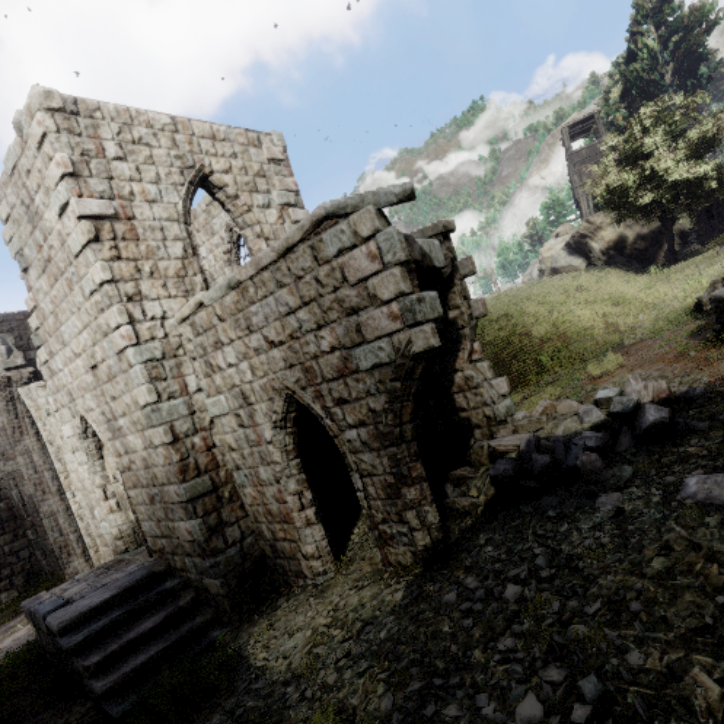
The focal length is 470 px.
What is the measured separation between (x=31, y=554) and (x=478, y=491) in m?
19.5

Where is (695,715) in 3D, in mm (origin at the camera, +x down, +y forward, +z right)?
(2510, 3007, 2367)

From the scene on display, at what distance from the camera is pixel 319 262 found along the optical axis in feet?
23.4

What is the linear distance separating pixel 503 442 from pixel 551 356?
688 centimetres

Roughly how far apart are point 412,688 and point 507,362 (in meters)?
12.5

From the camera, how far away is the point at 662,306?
46.6 ft

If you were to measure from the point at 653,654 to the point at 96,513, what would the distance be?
14.0 m

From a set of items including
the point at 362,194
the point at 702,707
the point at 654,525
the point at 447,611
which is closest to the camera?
the point at 702,707

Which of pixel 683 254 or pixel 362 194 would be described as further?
pixel 683 254

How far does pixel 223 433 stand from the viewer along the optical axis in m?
10.0

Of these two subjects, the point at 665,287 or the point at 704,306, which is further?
the point at 665,287

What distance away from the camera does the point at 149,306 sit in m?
9.84

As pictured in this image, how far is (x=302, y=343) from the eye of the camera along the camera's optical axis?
7.77 metres

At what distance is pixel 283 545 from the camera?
954cm

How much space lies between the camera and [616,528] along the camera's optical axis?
534 cm

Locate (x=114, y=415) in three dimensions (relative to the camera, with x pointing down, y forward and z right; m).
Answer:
(1.26, 10.76, -5.60)

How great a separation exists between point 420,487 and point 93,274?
7510 mm

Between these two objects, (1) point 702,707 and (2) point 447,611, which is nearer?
(1) point 702,707

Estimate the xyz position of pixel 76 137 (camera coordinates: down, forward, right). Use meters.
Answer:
(-4.30, 9.71, -5.52)

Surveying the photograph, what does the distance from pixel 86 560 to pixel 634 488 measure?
18.5 meters

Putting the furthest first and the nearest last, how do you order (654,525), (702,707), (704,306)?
(704,306) > (654,525) > (702,707)

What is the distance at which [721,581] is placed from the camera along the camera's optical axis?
154 inches

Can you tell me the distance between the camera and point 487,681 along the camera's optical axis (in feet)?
13.8
